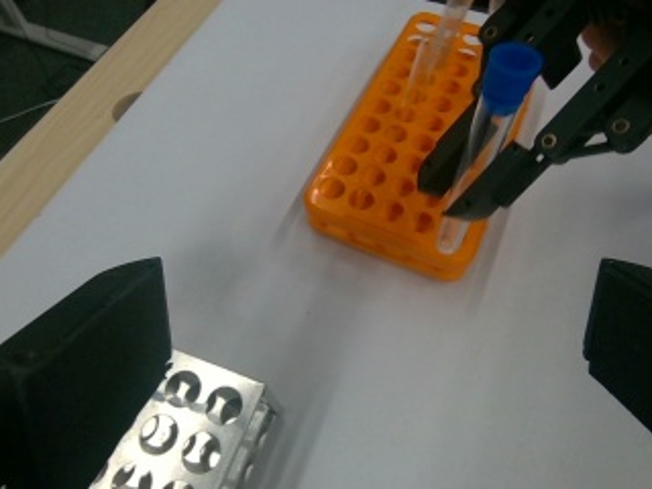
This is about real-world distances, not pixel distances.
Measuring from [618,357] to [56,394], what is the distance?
94mm

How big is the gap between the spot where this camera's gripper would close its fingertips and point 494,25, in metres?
0.124

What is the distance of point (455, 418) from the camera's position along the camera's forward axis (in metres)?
0.285

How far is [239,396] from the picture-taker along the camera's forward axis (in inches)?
8.93

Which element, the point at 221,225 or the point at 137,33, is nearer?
the point at 221,225

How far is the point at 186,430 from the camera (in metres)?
0.218

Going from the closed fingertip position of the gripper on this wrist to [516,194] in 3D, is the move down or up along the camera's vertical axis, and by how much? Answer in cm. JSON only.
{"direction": "up", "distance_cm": 2.8}

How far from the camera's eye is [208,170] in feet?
1.279

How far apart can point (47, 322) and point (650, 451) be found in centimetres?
34.2

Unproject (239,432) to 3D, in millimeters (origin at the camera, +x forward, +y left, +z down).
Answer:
(218, 42, 93)

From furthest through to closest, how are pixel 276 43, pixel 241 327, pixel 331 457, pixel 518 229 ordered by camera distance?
pixel 276 43 > pixel 518 229 > pixel 241 327 > pixel 331 457

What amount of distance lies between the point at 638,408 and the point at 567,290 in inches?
10.90

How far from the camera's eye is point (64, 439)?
63 mm

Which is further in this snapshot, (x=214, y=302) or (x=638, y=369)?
(x=214, y=302)

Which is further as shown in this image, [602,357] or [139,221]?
[139,221]

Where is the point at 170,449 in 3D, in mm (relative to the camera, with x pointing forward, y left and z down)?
(214, 75, 99)

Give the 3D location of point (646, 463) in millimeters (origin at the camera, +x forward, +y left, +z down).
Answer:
(269, -200, 137)

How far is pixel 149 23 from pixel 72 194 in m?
0.261

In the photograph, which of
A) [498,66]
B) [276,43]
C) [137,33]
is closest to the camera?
[498,66]

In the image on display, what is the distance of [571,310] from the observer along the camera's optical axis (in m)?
0.318

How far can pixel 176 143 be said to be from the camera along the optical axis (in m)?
0.405

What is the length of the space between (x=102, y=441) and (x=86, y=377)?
13 mm

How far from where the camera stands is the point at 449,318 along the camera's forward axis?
1.042 feet

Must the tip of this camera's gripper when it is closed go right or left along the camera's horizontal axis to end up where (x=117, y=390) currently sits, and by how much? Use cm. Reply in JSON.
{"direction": "left", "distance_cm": 4.8}

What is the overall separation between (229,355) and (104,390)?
24.6cm

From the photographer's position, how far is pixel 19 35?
1539 millimetres

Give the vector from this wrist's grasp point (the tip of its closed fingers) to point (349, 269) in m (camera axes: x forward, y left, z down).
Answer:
(0.225, -0.006, 0.012)
